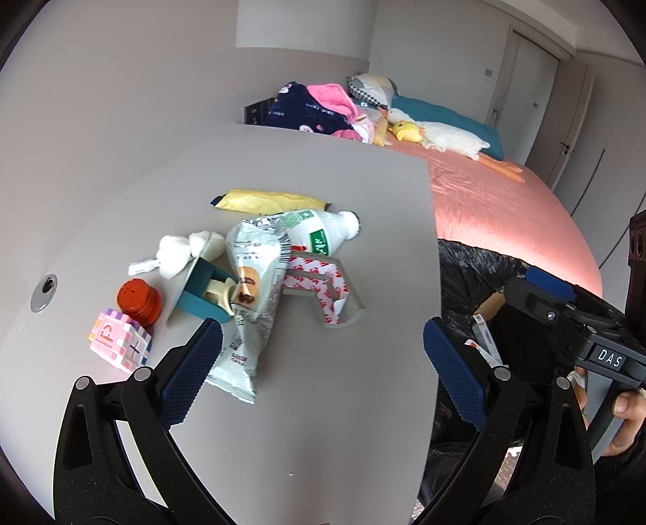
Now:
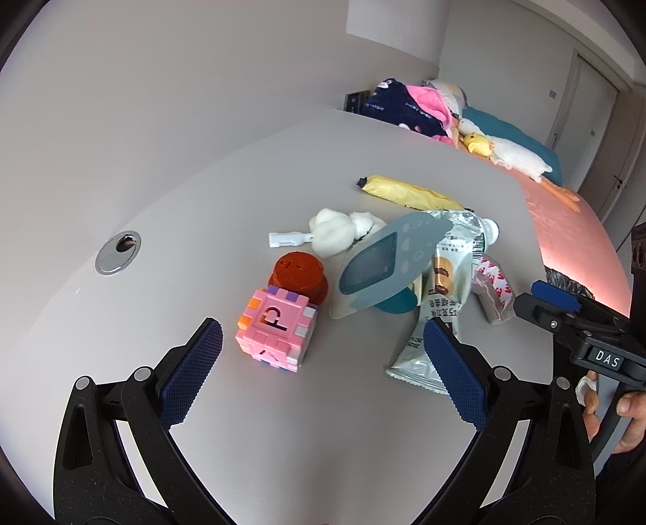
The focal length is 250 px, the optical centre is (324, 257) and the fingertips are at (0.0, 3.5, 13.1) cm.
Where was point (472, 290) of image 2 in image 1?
[294, 294]
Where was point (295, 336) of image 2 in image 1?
[116, 346]
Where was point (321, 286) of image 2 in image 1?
[149, 305]
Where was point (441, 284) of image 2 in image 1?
[249, 293]
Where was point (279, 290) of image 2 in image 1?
[113, 311]
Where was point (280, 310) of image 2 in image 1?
[112, 326]
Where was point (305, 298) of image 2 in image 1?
[126, 316]
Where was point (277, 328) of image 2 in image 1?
[108, 340]
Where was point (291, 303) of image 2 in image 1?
[118, 321]
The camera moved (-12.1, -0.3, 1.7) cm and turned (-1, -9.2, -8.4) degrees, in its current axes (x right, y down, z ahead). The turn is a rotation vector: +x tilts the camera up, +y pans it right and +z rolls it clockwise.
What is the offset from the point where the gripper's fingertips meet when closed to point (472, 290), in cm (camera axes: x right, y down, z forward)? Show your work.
Same point in image 1: (294, 294)
Lens distortion: too large to triangulate
Depth by eye ≈ 19.2 cm
Right of the camera ≈ 13.1 cm
Down from the camera ≈ 2.9 cm
From the fingertips = (right, down, depth) − fingertips = (13.1, 2.9, 19.2) − (0.0, 3.5, 13.1) = (13.1, -0.6, 6.1) cm
Between the fingers? no
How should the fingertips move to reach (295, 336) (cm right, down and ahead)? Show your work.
Same point in image 1: (116, 346)
Lens distortion: too large to triangulate
Depth by eye ≈ 13.5 cm
Right of the camera = (x − centre x) × depth / focal length = (295 − 324) × 13.5 / 250 = -1.6 cm
Down from the camera = (y − centre y) × depth / focal length = (336 − 257) × 13.5 / 250 = 4.3 cm
From the fingertips = (right, down, depth) − fingertips = (-1.6, 4.3, 13.5) − (0.0, 3.5, 13.1) = (-1.6, 0.8, 0.4) cm
Between the fingers? maybe
